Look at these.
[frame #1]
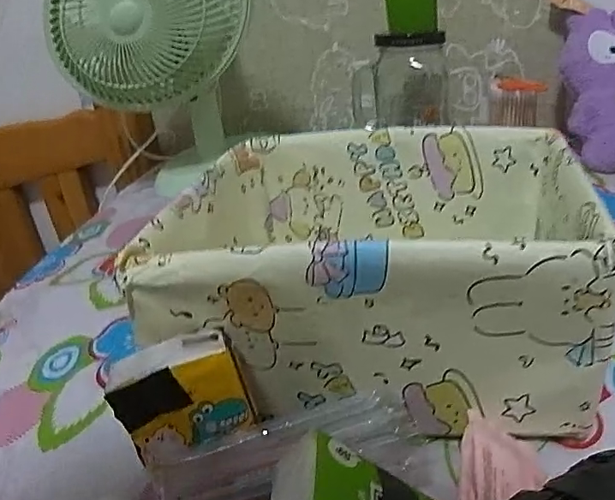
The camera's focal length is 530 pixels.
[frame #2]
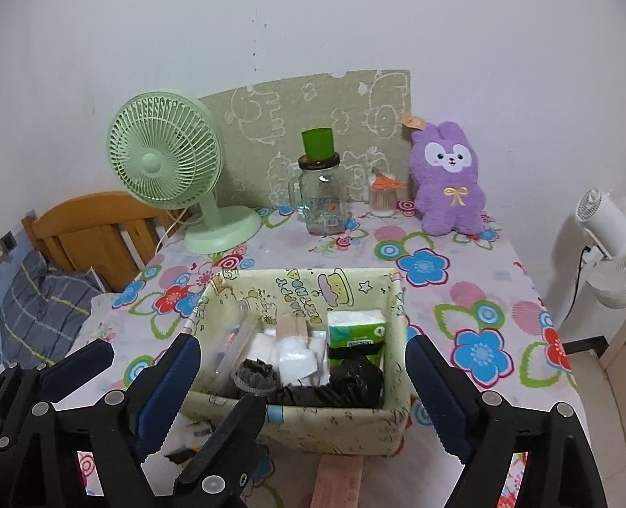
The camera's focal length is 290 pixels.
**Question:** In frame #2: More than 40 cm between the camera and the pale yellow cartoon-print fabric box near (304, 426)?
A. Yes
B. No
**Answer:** B

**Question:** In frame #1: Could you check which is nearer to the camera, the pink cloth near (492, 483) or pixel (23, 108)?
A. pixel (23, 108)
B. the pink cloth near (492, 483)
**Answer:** B

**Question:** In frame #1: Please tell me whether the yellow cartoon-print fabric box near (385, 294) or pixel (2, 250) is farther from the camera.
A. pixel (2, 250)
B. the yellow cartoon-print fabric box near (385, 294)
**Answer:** A

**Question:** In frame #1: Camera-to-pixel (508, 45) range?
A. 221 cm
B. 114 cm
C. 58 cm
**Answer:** C

